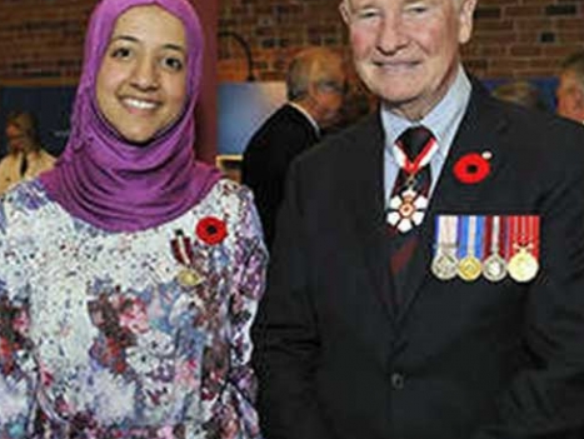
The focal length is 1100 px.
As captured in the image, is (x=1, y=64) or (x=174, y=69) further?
(x=1, y=64)

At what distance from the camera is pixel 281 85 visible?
708 centimetres

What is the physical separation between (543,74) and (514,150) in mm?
4696

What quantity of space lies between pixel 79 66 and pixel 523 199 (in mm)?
7073

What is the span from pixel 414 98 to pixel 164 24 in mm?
450

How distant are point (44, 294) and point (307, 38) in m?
5.56

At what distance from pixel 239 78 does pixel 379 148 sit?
18.9 ft

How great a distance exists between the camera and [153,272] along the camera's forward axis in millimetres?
1841

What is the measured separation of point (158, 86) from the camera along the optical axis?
1883 millimetres

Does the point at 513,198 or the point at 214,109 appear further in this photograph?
the point at 214,109

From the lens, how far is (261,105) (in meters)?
7.11

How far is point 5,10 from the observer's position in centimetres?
895

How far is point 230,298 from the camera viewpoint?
6.28 ft

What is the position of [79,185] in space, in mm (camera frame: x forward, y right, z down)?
(1891, -361, -57)

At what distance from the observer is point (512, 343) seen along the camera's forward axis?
5.67 ft

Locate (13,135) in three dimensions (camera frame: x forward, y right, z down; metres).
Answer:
(8.13, -2.03, -0.61)

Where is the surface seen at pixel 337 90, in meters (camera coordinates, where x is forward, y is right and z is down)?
(4.58, 0.19, -0.53)

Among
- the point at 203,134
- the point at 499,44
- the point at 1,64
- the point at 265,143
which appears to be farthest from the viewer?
the point at 1,64

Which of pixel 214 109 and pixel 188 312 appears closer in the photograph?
pixel 188 312

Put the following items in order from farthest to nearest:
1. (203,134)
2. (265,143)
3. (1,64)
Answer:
(1,64) → (265,143) → (203,134)

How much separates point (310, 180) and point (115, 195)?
0.33 metres

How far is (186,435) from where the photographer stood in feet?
6.09

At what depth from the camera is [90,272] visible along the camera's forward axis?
1.84 metres
